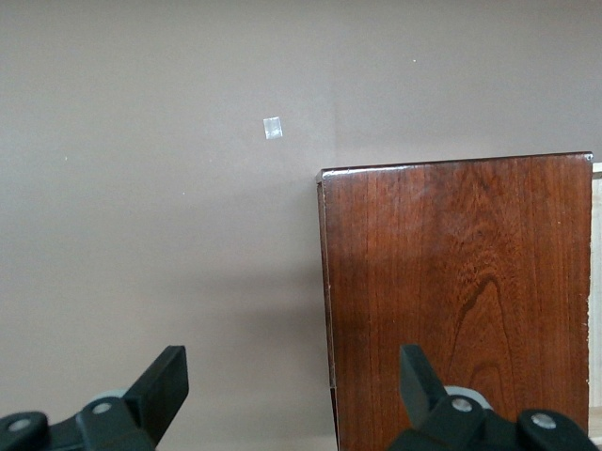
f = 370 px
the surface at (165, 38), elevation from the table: 0.0cm
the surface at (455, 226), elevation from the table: 20.9cm
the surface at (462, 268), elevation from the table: 20.9cm
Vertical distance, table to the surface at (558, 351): 20.8cm
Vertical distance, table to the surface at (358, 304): 21.0cm
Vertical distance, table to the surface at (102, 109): 0.0cm
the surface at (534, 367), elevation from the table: 20.8cm
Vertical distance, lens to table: 55.3cm
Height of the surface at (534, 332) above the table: 20.8cm
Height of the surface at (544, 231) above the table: 20.9cm
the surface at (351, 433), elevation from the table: 20.9cm
